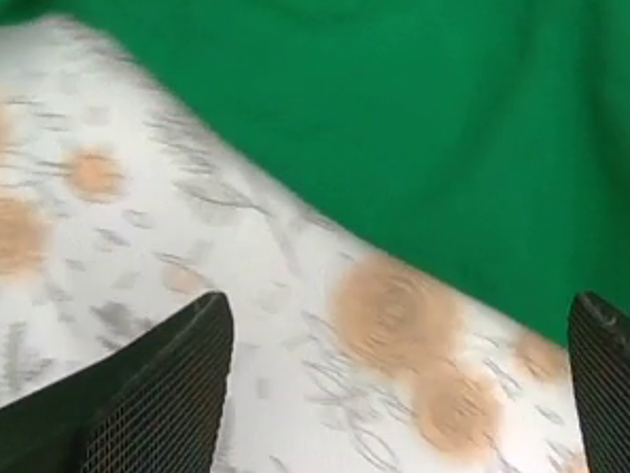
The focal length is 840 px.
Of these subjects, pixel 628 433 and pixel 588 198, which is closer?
pixel 628 433

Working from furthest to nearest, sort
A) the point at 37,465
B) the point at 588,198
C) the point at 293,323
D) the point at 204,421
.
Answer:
the point at 293,323
the point at 588,198
the point at 204,421
the point at 37,465

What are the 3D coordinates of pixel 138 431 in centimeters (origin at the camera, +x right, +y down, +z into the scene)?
(-2.1, 2.3, 10.3)

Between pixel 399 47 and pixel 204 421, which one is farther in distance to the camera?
pixel 399 47

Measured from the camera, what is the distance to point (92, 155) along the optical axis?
30.3cm

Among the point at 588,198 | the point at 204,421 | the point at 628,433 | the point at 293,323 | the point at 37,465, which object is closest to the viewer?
the point at 37,465

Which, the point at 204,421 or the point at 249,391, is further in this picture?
the point at 249,391

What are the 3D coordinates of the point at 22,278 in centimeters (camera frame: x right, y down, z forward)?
(-10.2, 1.5, 30.5)

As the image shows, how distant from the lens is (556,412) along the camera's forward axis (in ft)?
0.96

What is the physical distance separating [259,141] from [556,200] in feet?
0.34

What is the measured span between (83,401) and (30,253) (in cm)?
21.9

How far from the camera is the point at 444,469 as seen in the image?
0.30 m

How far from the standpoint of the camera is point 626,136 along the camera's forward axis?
268mm

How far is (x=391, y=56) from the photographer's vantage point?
0.29m

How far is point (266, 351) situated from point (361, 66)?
0.10 metres

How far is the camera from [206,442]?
135 millimetres

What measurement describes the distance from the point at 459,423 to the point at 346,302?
2.32 inches

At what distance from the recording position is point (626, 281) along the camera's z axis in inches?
10.61

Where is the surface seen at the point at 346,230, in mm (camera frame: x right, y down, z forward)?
(12, -2, 297)

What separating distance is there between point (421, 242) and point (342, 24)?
0.08m

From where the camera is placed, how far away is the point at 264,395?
0.30 metres

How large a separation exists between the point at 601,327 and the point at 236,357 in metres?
0.19

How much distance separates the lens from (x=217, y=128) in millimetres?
293
